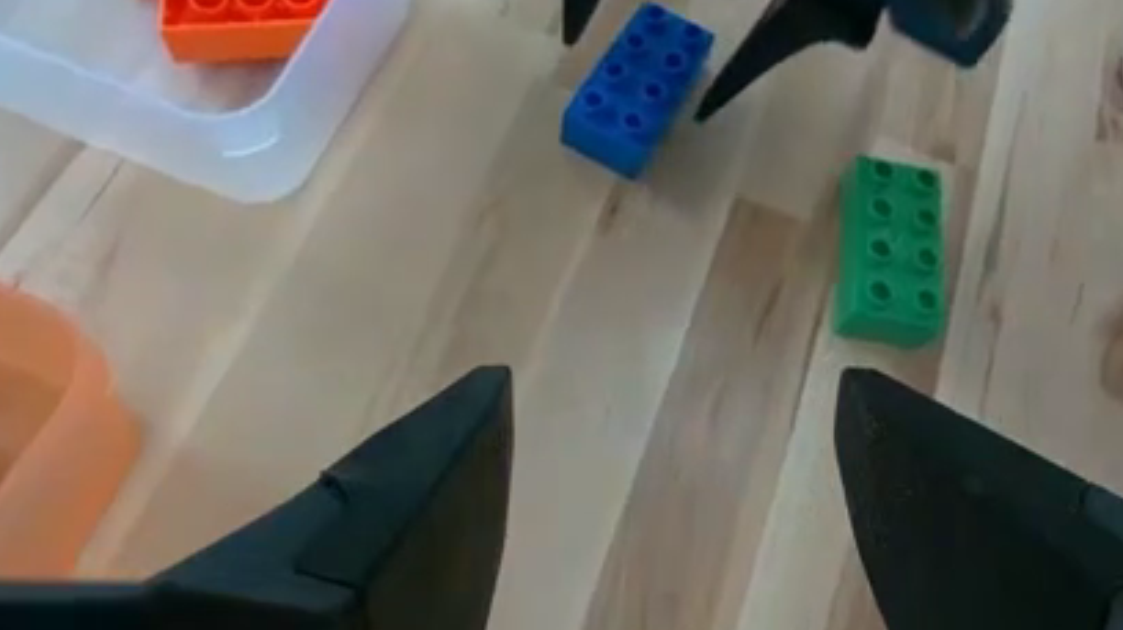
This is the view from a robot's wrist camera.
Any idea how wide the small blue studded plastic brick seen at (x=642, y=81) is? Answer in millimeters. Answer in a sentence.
Side to side, the width of the small blue studded plastic brick seen at (x=642, y=81) is about 34 millimeters.
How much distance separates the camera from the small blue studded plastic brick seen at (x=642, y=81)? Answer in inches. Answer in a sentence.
Looking through the camera, the small blue studded plastic brick seen at (x=642, y=81) is about 12.8 inches away.
